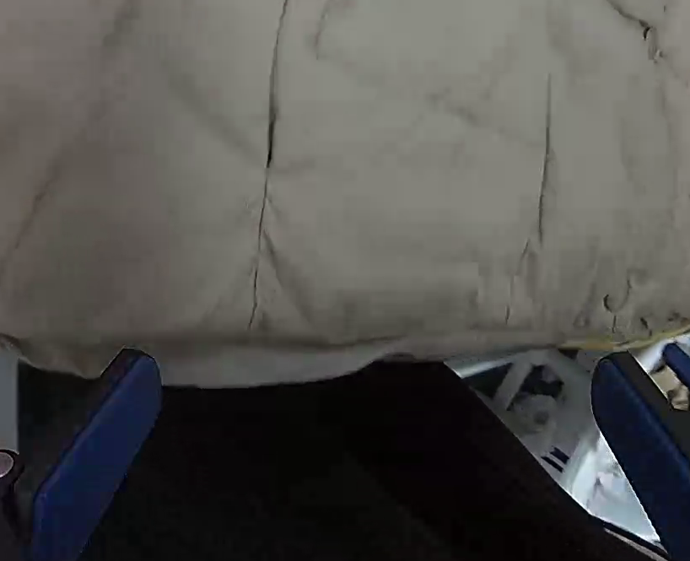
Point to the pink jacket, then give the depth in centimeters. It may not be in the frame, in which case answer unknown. unknown
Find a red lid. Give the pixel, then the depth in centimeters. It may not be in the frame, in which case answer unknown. unknown
